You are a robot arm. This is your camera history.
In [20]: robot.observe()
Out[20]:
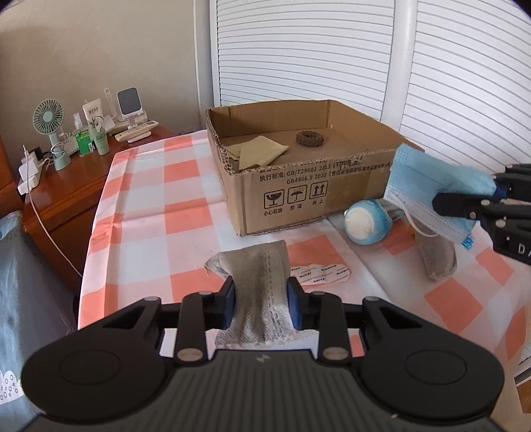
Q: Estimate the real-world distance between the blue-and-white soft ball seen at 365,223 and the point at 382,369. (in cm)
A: 19.3
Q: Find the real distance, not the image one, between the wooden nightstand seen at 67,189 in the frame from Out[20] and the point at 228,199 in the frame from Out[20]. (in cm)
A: 46.4
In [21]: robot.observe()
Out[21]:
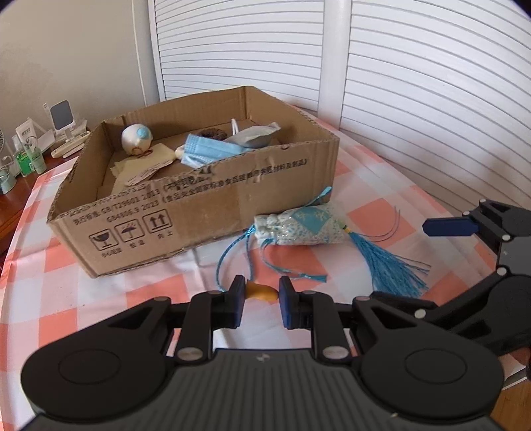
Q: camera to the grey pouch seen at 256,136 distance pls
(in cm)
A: 21.7
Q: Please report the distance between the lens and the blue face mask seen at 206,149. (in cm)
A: 21.4
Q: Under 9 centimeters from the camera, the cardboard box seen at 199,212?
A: no
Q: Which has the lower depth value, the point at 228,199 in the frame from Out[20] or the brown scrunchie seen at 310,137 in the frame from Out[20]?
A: point at 228,199 in the frame from Out[20]
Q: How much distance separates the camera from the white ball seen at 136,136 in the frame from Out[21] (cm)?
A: 28.9
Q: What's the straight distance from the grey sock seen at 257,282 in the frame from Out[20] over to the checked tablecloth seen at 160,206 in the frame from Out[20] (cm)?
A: 20.8
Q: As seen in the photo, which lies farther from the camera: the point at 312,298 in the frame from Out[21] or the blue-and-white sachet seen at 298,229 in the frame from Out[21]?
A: blue-and-white sachet seen at 298,229 in the frame from Out[21]
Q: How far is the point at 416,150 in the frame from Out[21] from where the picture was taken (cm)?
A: 34.6
